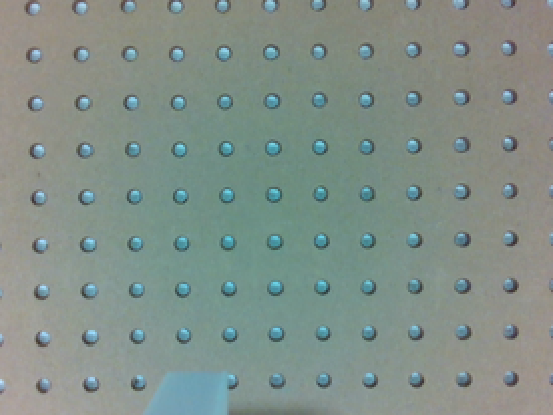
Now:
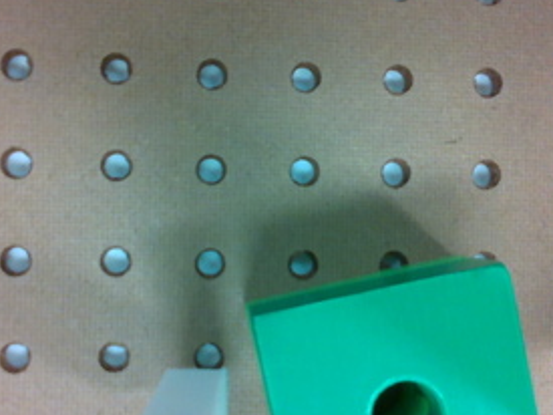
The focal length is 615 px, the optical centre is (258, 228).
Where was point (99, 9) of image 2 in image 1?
[502, 350]
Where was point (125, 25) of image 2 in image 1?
[515, 357]
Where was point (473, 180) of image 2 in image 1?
out of view
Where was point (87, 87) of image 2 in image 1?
[497, 388]
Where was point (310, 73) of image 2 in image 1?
out of view
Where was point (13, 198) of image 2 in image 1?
out of view
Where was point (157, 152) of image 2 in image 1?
out of view
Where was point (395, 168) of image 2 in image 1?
out of view
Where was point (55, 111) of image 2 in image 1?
[482, 400]
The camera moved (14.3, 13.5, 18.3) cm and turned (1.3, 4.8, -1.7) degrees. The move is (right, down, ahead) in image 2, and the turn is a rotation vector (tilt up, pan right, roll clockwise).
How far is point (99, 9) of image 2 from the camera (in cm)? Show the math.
Match in image 1: (502, 350)
Lens distortion: small
With the camera's turn undone = (502, 350) rotated by (-1.3, -4.8, 1.7) degrees = (441, 367)
Shift in y = 367 - 9 = 358 px
Pixels from centre = 367 - 228 = 139 px
Depth = (focal length · move down - pixels from centre · move ahead) / shift = (615 · 13.5 - 139 · 18.3) / 358 = (8302.5 - 2543.7) / 358 = 5758.8 / 358 = 16.1 cm
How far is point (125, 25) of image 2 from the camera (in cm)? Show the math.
Match in image 1: (515, 357)
Lens distortion: small
With the camera's turn undone = (515, 357) rotated by (-1.3, -4.8, 1.7) degrees = (454, 374)
Shift in y = 374 - 25 = 349 px
Pixels from centre = 374 - 228 = 146 px
Depth = (focal length · move down - pixels from centre · move ahead) / shift = (615 · 13.5 - 146 · 18.3) / 349 = (8302.5 - 2671.8) / 349 = 5630.7 / 349 = 16.1 cm
